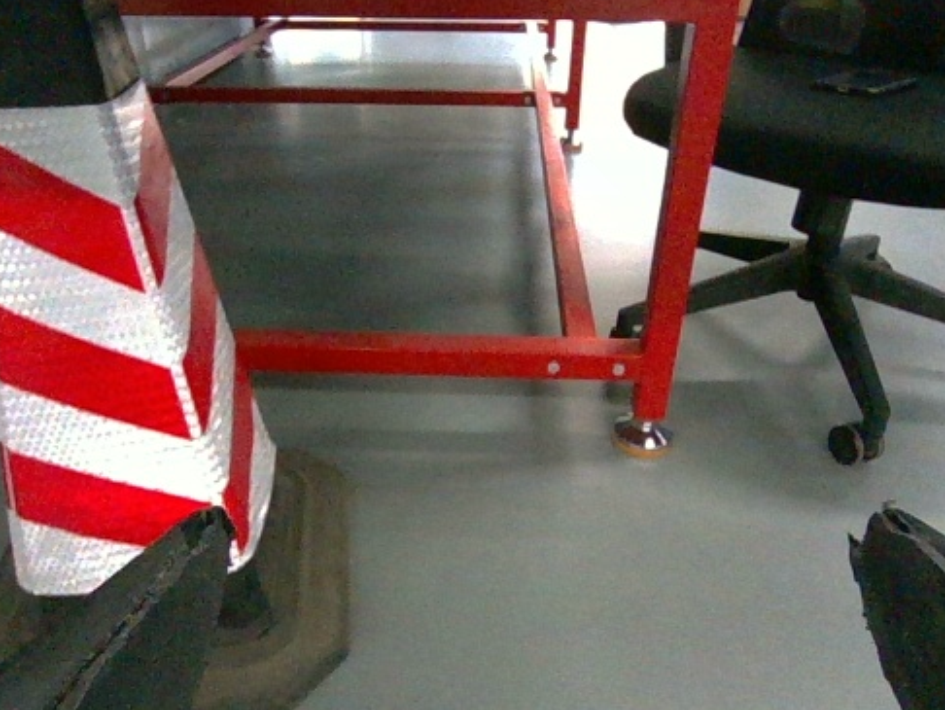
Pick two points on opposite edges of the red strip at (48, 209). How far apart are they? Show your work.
True size ≈ 5.3 cm
Opposite edges: (31, 243), (63, 181)
Size in pixels = √((63 − 31)² + (243 − 181)²) = 70 px
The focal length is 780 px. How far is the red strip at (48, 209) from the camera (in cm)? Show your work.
Distance from the camera = focal length × true size ÷ size in pixels = 780 × 5.3 ÷ 70 = 59.1 cm
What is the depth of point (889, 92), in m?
0.978
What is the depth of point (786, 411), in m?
1.116
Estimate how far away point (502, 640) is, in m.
0.780
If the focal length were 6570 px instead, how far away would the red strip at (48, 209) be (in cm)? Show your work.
Distance from the camera = focal length × true size ÷ size in pixels = 6570 × 5.3 ÷ 70 = 497.4 cm
